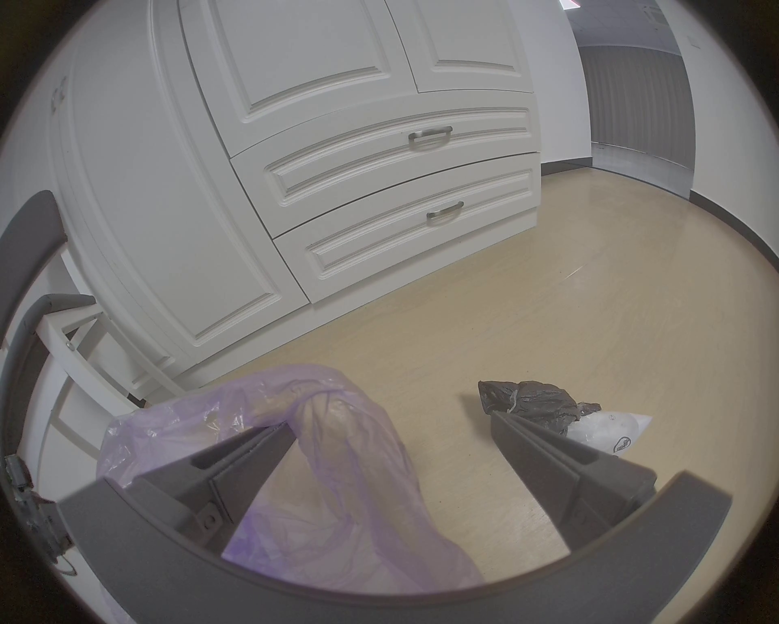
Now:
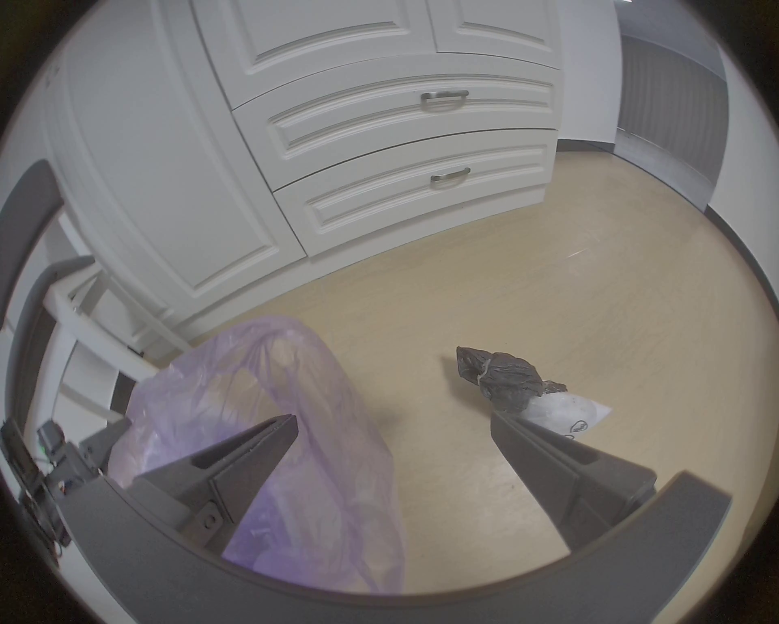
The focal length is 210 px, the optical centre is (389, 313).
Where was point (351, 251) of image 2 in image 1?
[355, 295]
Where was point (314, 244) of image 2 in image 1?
[316, 290]
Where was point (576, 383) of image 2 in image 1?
[608, 399]
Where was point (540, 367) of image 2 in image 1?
[570, 389]
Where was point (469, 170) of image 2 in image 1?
[462, 203]
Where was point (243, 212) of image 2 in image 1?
[244, 260]
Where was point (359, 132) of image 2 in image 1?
[354, 176]
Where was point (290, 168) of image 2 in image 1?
[289, 214]
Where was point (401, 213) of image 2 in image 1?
[402, 252]
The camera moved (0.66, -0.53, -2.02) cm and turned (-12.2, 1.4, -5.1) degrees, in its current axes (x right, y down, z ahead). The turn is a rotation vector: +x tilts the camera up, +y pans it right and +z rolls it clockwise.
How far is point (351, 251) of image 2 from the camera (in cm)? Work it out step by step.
In image 1: (355, 295)
Lens distortion: small
Corrected for the turn = (355, 295) rotated by (12.2, -1.4, 5.1) degrees = (352, 245)
Disparity in y = 245 - 251 = -6 px, too small to triangulate
Depth by eye: about 54.6 cm
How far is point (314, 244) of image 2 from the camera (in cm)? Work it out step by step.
In image 1: (316, 290)
Lens distortion: small
Corrected for the turn = (316, 290) rotated by (12.2, -1.4, 5.1) degrees = (311, 235)
Disparity in y = 235 - 244 = -9 px, too small to triangulate
Depth by eye: about 48.2 cm
